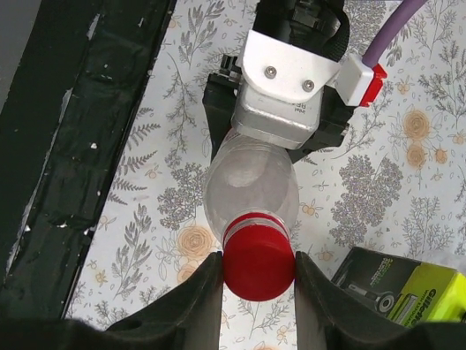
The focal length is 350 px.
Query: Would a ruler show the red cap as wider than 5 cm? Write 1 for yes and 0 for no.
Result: 0
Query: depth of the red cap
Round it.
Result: about 14 cm
